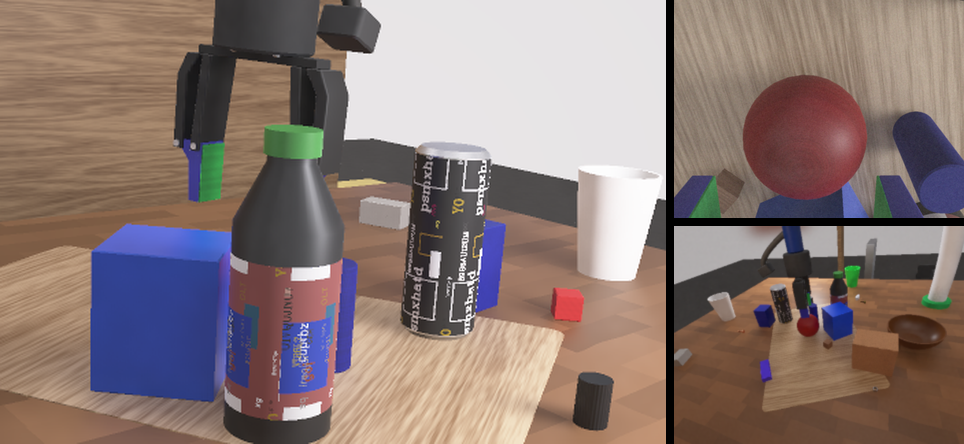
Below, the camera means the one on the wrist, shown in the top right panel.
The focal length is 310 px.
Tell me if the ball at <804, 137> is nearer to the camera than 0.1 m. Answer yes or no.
No
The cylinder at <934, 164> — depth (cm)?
Close to 15.1 cm.
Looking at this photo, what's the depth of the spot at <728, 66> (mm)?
It's roughly 201 mm from the lens.
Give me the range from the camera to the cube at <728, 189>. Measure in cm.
About 21.8 cm from the camera.
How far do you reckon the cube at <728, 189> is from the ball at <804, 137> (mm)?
I'd say 104 mm.
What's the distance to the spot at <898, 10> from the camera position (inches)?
It's roughly 7.3 in from the lens.
